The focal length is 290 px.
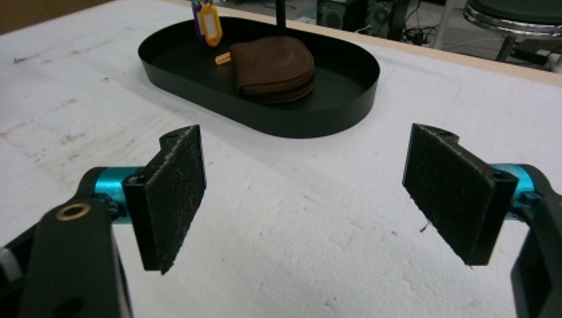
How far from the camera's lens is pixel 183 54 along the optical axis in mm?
394

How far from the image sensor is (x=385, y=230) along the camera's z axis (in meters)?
0.187

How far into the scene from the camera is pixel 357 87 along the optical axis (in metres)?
0.312

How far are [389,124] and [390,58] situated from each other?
0.451 feet

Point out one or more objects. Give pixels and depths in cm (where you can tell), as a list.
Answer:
- brown leather pouch (276, 70): 29.0 cm
- black oval tray (346, 99)

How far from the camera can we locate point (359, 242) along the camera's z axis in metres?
0.182

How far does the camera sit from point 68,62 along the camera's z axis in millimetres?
400

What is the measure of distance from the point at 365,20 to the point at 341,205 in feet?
5.321

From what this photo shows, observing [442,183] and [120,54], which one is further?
[120,54]

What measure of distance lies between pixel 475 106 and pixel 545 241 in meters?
0.261

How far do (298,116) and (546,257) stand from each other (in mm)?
194

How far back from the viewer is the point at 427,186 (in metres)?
0.099

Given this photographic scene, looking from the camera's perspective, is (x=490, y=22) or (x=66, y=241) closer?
(x=66, y=241)

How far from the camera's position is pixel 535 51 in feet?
5.125

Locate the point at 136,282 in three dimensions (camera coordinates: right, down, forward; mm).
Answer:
(-86, 73, 172)

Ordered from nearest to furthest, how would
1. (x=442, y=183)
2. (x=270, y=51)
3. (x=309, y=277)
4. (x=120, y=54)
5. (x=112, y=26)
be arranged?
(x=442, y=183)
(x=309, y=277)
(x=270, y=51)
(x=120, y=54)
(x=112, y=26)

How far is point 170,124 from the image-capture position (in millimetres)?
282

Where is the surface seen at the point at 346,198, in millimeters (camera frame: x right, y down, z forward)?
(47, 28, 207)
